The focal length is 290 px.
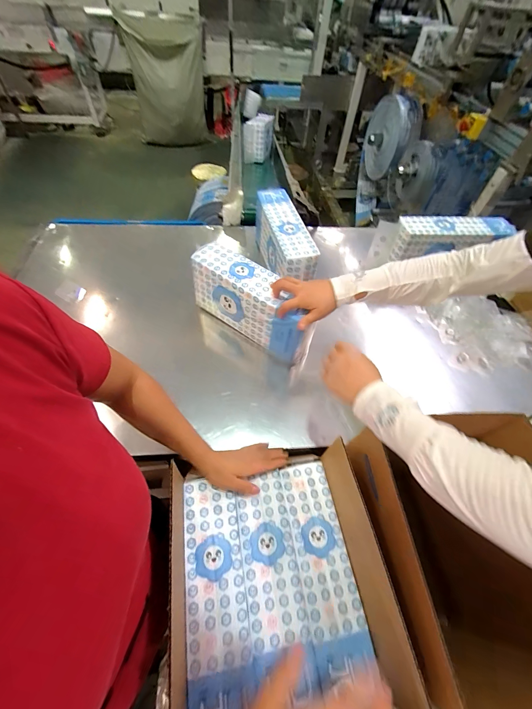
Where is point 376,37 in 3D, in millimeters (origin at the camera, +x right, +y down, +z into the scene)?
(663, -1905, 1741)

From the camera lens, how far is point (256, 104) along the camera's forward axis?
2.230 metres

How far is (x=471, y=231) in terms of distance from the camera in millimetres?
799

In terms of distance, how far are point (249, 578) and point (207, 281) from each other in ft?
1.942

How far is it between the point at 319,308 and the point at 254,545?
1.442ft

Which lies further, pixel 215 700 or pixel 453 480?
pixel 215 700

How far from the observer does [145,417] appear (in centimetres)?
46.3

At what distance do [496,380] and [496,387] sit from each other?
0.023 meters

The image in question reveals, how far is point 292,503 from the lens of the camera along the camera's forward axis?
1.705ft

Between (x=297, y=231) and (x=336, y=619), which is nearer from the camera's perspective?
(x=336, y=619)

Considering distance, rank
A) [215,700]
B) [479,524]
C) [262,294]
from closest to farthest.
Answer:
1. [479,524]
2. [215,700]
3. [262,294]

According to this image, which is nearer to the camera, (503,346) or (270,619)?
(270,619)

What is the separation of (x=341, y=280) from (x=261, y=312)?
183 millimetres

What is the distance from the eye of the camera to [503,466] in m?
0.297

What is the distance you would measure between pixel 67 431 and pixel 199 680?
0.398 m

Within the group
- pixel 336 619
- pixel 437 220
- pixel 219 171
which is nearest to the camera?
pixel 336 619

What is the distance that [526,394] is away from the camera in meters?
0.708

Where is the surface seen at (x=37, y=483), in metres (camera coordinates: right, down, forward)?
(-0.161, 0.091, 0.204)

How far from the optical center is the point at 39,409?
22.5 cm

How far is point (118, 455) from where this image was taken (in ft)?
0.941

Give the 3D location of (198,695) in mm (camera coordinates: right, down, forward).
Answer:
(-88, 441, 375)

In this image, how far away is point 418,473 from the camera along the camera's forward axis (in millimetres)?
352

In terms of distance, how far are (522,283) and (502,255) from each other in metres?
0.060
